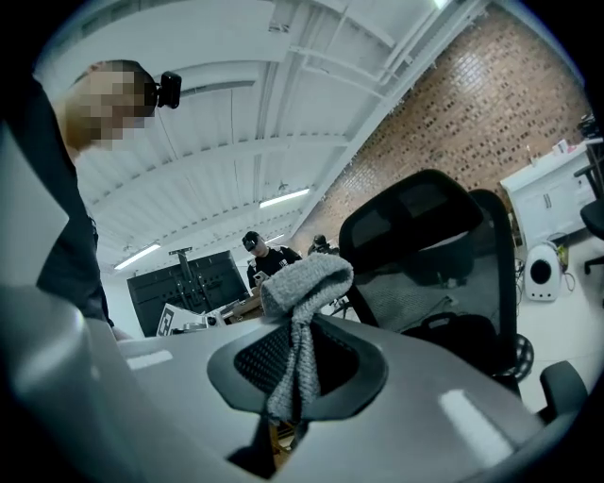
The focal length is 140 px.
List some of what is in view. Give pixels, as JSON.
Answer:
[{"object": "grey cloth", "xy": [300, 282]}]

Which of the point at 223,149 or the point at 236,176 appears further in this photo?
the point at 236,176

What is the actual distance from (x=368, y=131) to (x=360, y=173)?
2.616 ft

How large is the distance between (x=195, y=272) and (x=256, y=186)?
208.3 cm

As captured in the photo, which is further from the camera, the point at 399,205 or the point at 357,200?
the point at 357,200

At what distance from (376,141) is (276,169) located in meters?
1.874

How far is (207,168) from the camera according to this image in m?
1.721

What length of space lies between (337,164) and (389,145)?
4.082 ft

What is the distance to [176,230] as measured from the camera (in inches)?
100.68

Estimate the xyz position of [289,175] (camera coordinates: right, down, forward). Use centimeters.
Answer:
(-29.8, -144.7, 294.5)

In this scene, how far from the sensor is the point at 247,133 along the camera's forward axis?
5.116ft

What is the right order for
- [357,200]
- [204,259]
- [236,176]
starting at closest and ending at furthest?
1. [204,259]
2. [236,176]
3. [357,200]

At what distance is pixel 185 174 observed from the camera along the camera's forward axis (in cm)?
158.4

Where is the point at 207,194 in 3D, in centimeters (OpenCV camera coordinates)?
(-171.2, -84.9, 221.3)

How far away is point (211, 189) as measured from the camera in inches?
84.98

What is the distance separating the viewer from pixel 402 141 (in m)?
1.652

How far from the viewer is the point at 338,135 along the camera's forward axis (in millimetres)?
2368

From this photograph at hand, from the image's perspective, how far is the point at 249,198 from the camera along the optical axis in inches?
119.88
